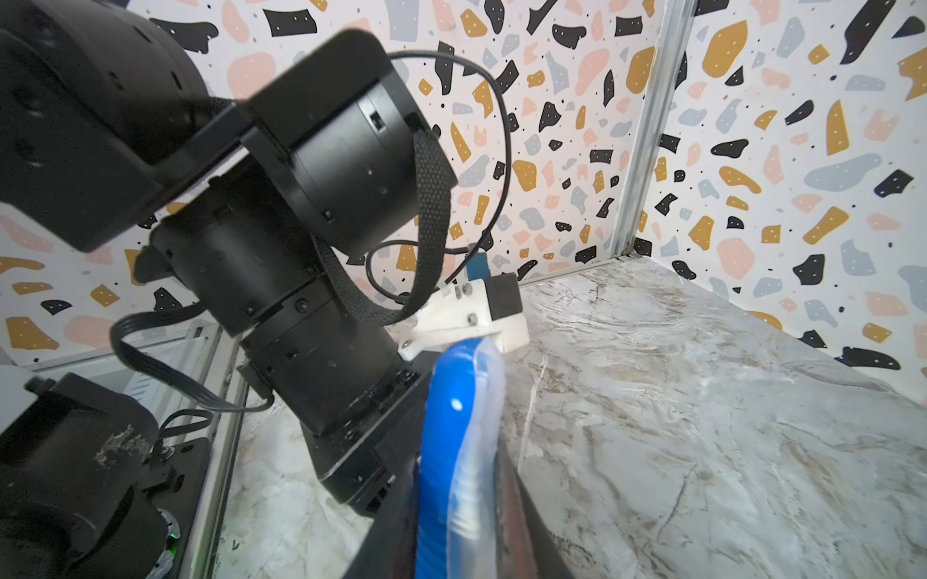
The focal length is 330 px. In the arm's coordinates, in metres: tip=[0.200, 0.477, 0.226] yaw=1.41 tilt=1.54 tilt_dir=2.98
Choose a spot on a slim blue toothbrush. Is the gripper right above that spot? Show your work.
Slim blue toothbrush: at (451, 427)
Where the gripper would land: (459, 472)
Error right in the picture ≈ -0.002 m
Error up in the picture ≈ -0.006 m (measured parallel to the ground, though from here the point appears above the landing spot)
Picture right, in the arm's axes = (cos(yaw), sin(yaw)) = (cos(1.41), sin(1.41)) = (0.160, 0.987)
Picture up, in the arm's axes = (-sin(yaw), cos(yaw)) = (-0.987, 0.160)
Move = error right · picture right + error up · picture up = -0.002 · (0.160, 0.987) + (-0.006) · (-0.987, 0.160) = (0.006, -0.003) m
Goal = tip + move = (0.200, 0.477) + (0.006, -0.003) = (0.206, 0.474) m
Length of the move = √(0.006² + (-0.003)²) = 0.007 m
Lined up (within 0.02 m)? 0.007 < 0.02, so yes
